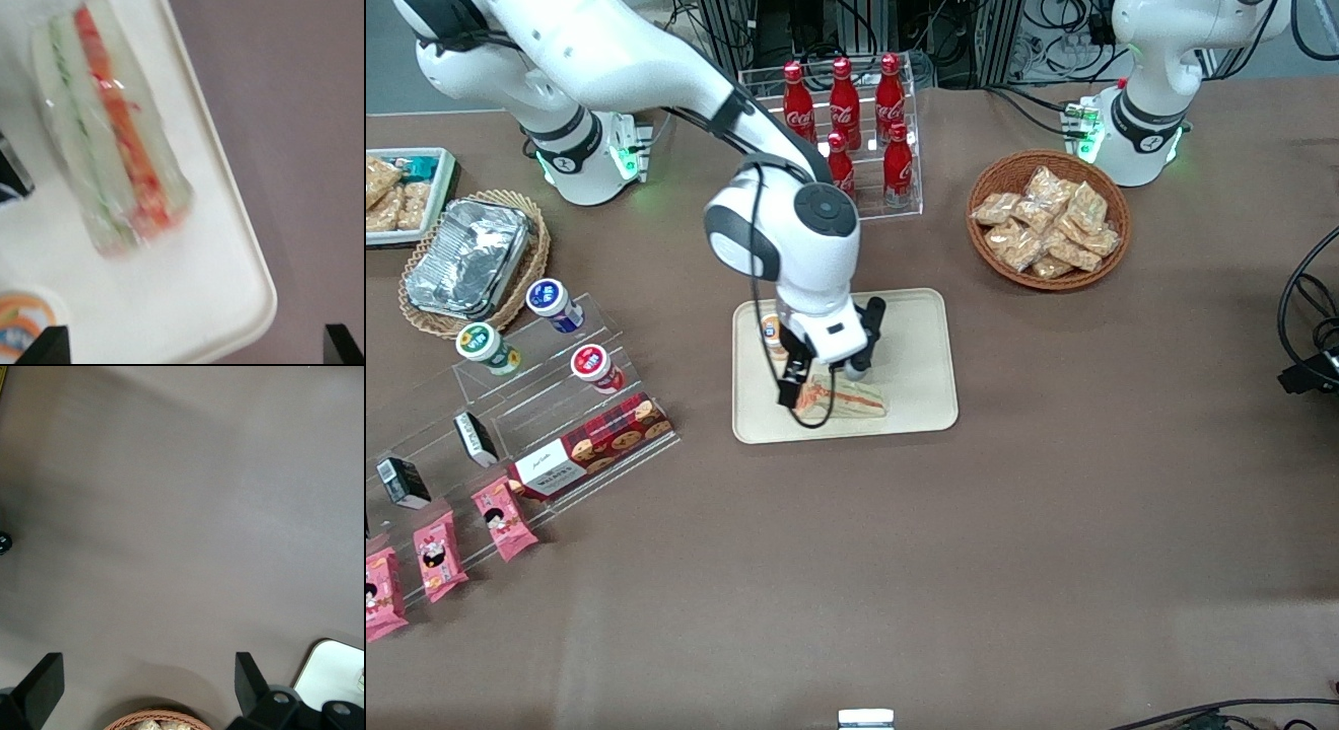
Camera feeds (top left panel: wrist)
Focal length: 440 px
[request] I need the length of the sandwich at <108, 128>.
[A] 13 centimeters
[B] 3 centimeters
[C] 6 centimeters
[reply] [A] 13 centimeters
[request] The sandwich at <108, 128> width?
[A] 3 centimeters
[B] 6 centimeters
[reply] [B] 6 centimeters
